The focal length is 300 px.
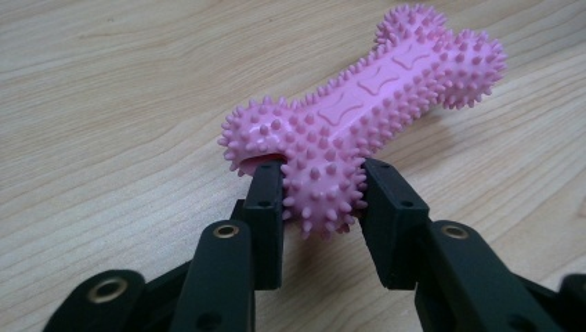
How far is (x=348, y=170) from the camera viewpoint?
83mm

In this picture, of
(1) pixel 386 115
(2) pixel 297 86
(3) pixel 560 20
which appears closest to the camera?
(1) pixel 386 115

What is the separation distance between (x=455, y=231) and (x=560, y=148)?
120mm

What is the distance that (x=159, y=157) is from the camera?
146 mm

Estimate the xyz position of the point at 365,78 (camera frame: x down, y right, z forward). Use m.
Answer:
(-0.028, 0.023, 0.095)

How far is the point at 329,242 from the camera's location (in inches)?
4.93

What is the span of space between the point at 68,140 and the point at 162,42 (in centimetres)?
7.9

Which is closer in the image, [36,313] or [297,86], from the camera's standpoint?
[36,313]

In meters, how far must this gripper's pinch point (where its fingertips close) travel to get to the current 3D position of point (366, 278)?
0.043

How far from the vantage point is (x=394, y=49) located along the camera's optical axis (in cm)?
10.5

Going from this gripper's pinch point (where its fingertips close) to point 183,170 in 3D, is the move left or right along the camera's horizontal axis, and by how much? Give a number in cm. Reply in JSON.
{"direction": "left", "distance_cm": 6.2}

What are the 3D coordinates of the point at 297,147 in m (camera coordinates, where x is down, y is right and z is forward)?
(-0.005, 0.002, 0.083)

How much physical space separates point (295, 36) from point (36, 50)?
15.9 centimetres

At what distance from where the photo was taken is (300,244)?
0.411 feet

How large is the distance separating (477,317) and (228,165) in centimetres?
11.6

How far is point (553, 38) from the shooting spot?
0.179 m

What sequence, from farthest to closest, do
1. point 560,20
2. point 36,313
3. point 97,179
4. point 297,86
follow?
point 560,20 → point 297,86 → point 97,179 → point 36,313

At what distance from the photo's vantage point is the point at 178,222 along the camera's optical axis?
0.131 metres

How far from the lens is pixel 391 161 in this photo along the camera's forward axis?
143 mm

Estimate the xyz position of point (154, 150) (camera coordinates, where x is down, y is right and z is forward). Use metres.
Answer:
(-0.008, -0.068, 0.148)

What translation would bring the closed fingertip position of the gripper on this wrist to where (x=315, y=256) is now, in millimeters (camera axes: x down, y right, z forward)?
(31, -1, 10)

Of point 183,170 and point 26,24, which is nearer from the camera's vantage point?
point 183,170

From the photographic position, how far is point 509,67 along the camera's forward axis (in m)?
0.169

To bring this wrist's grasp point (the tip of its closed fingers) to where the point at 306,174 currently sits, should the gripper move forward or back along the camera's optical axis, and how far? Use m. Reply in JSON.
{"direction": "back", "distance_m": 0.031}

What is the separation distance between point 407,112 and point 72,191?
148 mm

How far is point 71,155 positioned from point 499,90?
0.226 m

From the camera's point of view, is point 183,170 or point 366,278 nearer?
point 366,278
